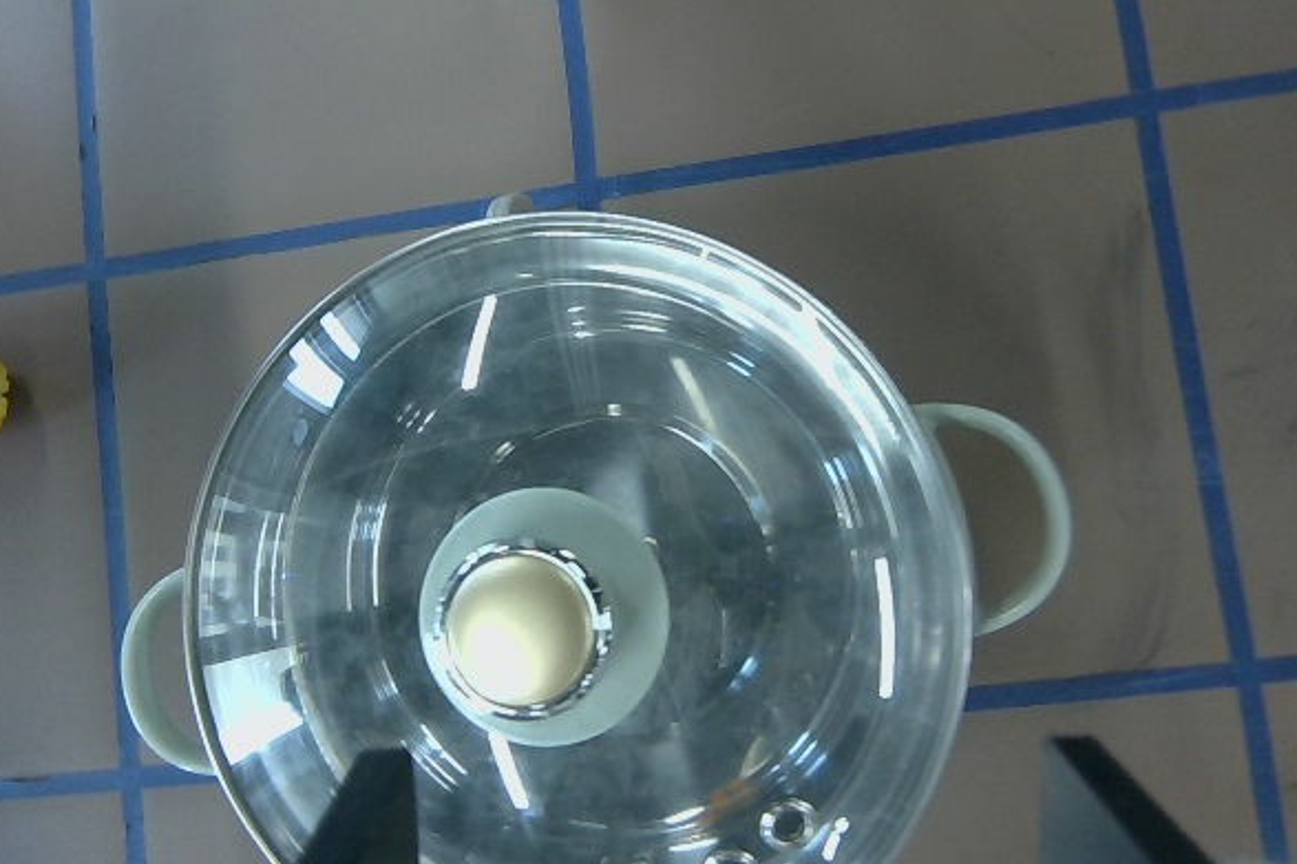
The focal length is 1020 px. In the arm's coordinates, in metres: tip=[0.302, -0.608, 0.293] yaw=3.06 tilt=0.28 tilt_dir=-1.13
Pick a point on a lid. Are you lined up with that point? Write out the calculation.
Lid: pixel (573, 513)
Going straight down, the gripper lands at: (761, 641)
Offset right in the picture ≈ -0.050 m
Offset up in the picture ≈ 0.041 m
Picture right, in the arm's axes = (cos(yaw), sin(yaw)) = (cos(3.06), sin(3.06)) = (-0.997, 0.082)
Picture up, in the arm's axes = (-sin(yaw), cos(yaw)) = (-0.082, -0.997)
Move = offset right × picture right + offset up × picture up = -0.050 × (-0.997, 0.082) + 0.041 × (-0.082, -0.997) = (0.046, -0.045) m
New position = tip + move = (0.302, -0.608) + (0.046, -0.045) = (0.348, -0.653) m
Length of the move = √(0.046² + (-0.045)²) = 0.064 m
Lined up (within 0.02 m)? 0.064 ≥ 0.02, so no
